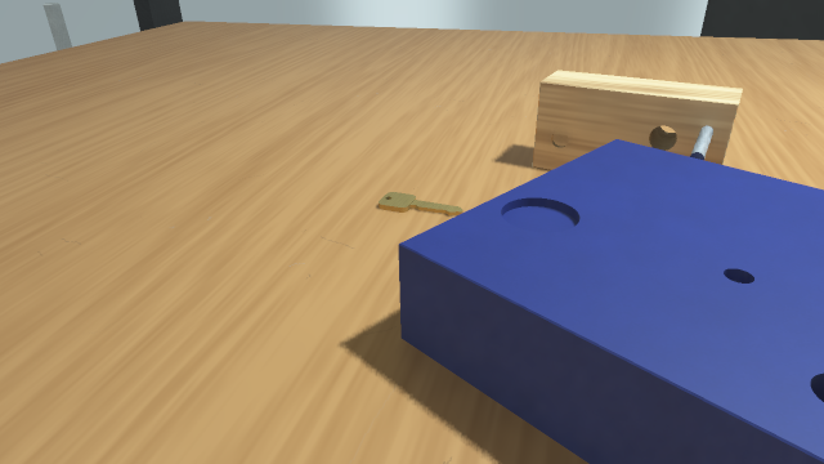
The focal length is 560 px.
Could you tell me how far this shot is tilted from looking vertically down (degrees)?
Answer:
62
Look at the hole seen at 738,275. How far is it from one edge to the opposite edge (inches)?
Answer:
0.4
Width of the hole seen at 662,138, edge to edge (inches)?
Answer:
0.6
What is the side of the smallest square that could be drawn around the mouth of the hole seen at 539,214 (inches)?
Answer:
1.2
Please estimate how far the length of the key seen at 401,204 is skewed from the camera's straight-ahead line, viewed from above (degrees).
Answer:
67
